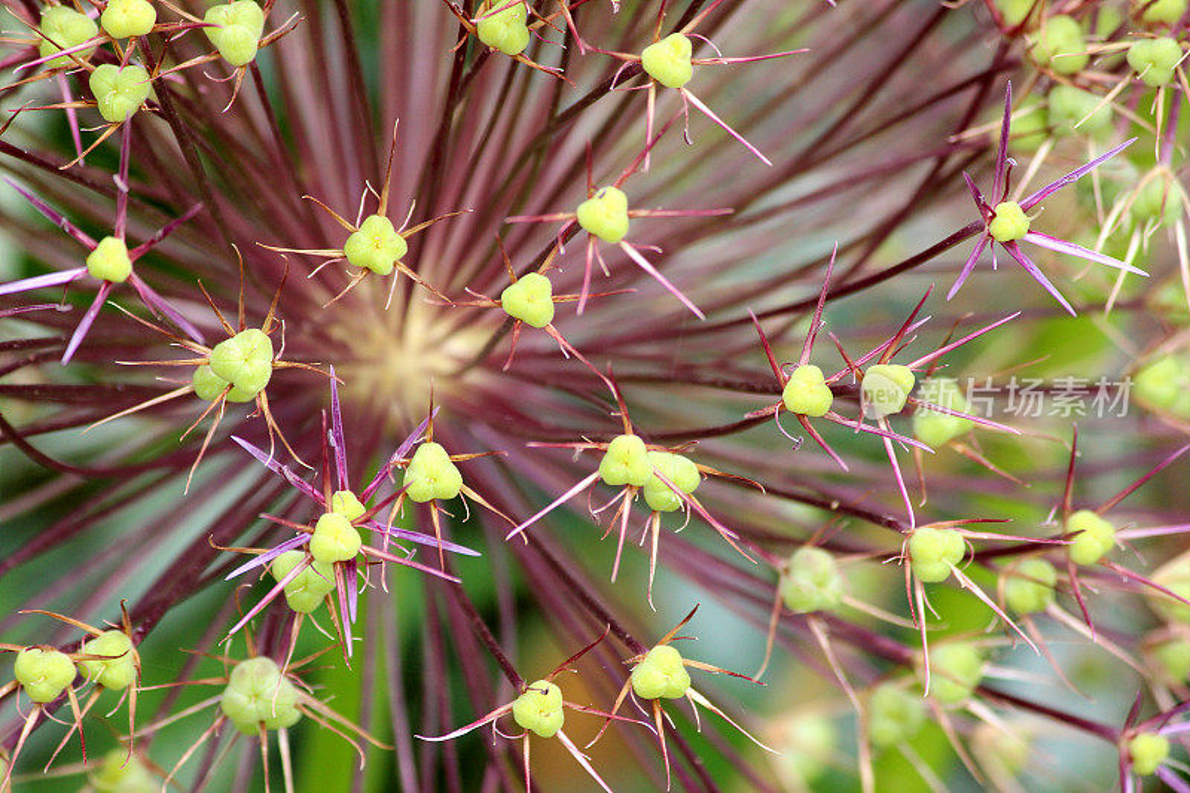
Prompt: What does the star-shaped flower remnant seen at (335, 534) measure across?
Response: Around 22 millimeters.

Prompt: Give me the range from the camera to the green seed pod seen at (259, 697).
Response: Around 145 millimeters.

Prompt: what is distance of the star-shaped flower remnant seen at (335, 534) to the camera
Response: Around 132 millimeters.

